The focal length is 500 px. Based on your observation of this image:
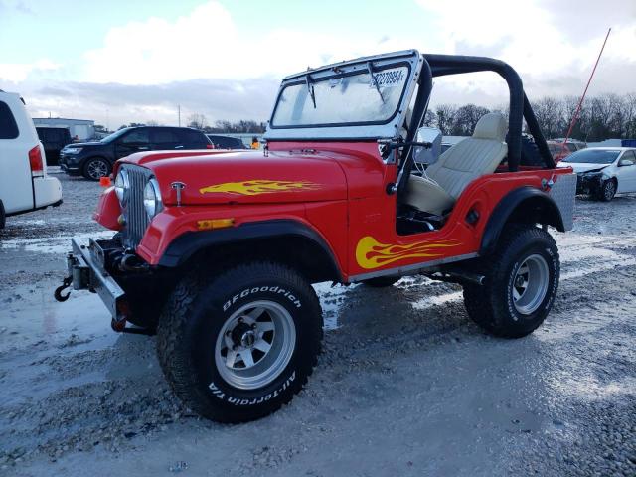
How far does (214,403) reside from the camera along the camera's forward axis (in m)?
2.80

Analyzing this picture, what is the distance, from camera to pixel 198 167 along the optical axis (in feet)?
9.23

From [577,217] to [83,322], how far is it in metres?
9.83

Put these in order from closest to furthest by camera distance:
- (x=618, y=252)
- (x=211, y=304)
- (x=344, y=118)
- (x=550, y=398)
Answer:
(x=211, y=304) < (x=550, y=398) < (x=344, y=118) < (x=618, y=252)

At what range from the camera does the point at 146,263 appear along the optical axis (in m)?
2.90

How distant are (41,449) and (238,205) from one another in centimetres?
164

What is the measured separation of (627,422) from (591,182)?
12151 mm

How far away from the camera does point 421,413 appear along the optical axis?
10.1 feet

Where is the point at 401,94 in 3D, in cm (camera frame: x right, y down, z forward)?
(59, -101, 356)

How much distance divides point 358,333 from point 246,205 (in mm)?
1856

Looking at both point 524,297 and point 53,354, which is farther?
point 524,297

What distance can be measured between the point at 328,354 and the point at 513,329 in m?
1.55

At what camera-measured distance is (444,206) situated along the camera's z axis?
4.02 meters

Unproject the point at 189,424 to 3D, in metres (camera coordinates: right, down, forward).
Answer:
(-0.74, 1.07, 2.90)

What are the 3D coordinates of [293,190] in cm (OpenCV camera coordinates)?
(-14, -29, 300)

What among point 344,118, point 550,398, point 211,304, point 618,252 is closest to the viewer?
point 211,304

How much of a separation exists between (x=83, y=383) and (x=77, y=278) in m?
0.70

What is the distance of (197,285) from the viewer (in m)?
2.74

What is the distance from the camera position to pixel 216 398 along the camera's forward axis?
110 inches

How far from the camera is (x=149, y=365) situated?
3.56 metres

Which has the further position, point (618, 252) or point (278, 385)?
point (618, 252)

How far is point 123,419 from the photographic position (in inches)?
115

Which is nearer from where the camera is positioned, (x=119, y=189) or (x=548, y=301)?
(x=119, y=189)
